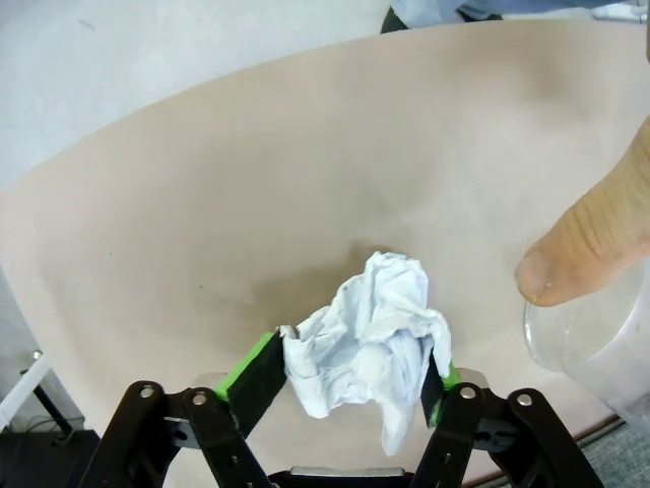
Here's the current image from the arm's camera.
How far does the crumpled white paper ball @ <371, 341> sit from the surface at <80, 98>?
[A] 203.9in [B] 97.4in [C] 22.2in [D] 46.5in

D

Report the depth value at the crumpled white paper ball @ <371, 341>.
[A] 3.0in [B] 4.6in

B

Quick one: depth of the surface at <88, 453>?
[A] 22.6in [B] 39.8in [C] 70.1in

B

